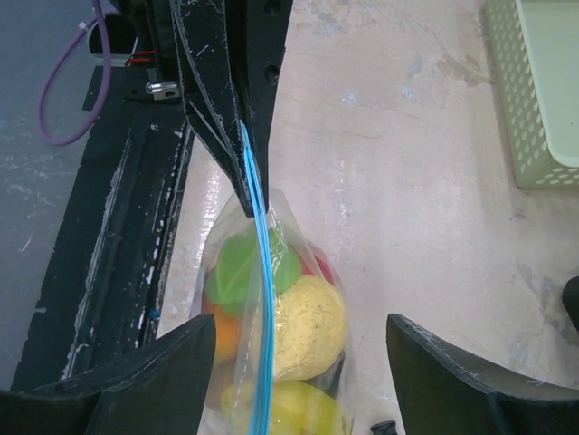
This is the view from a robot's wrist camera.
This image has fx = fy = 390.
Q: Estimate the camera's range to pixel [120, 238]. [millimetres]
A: 428 millimetres
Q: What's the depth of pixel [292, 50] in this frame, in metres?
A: 0.505 metres
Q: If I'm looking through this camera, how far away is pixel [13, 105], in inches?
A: 19.3 inches
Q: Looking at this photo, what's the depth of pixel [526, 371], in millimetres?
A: 361 millimetres
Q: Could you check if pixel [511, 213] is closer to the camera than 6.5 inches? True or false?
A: False
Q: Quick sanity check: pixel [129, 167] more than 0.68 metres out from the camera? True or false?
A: False
